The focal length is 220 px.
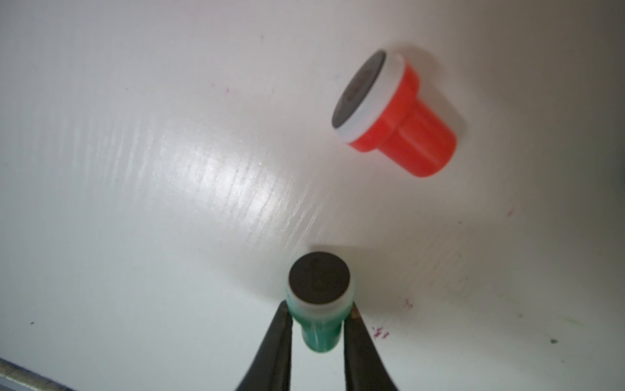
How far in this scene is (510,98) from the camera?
0.255ft

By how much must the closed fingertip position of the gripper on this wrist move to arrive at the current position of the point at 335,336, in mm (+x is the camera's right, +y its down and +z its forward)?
(7, 5, -5)

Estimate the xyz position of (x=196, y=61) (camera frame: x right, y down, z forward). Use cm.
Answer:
(-4.2, -4.2, 7.6)

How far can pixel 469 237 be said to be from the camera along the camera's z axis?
3.70 inches

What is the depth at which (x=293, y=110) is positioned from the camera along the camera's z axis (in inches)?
3.12

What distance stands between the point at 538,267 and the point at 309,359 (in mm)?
117

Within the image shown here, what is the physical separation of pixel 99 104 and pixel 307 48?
0.080 metres

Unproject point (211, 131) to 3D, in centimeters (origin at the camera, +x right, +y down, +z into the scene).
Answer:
(-4.0, -2.1, 8.2)

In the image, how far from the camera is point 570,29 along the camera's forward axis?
72mm

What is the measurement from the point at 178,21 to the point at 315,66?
4.7cm

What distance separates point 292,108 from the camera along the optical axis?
79 millimetres

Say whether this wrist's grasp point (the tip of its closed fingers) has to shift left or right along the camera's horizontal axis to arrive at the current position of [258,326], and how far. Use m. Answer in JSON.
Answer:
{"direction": "left", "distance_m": 0.031}

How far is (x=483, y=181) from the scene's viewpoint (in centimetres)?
8.6

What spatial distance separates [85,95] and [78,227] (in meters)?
0.054

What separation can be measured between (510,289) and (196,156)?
0.148 metres

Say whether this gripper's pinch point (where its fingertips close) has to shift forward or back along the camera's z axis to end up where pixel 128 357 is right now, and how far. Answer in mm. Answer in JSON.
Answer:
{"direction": "forward", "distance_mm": 25}

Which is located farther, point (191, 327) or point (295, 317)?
point (191, 327)

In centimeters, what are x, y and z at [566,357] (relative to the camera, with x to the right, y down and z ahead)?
(12.6, 7.9, 11.1)

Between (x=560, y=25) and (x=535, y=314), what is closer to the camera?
(x=560, y=25)

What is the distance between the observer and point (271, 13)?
0.232 feet

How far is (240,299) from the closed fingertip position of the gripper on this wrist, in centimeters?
4.0

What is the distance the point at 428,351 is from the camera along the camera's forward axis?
0.114m

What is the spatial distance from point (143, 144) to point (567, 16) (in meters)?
0.154

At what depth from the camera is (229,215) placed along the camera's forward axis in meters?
0.093
